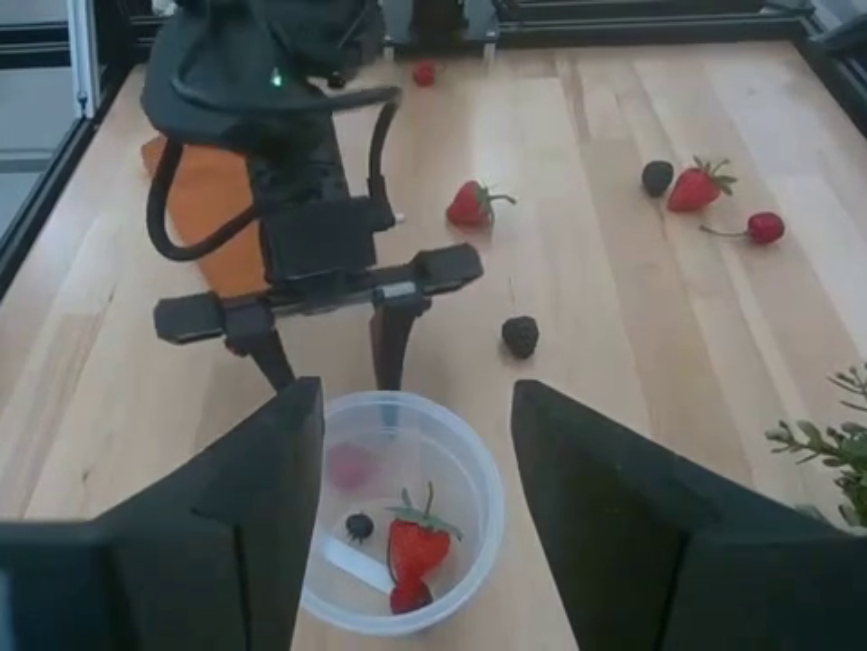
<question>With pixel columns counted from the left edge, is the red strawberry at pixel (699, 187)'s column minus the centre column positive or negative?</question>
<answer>positive</answer>
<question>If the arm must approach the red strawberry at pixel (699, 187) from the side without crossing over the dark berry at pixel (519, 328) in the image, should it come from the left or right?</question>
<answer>right</answer>
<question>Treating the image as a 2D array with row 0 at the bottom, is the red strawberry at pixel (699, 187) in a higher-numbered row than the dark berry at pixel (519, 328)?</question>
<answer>yes</answer>
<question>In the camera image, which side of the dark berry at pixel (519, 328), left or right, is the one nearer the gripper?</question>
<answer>left</answer>
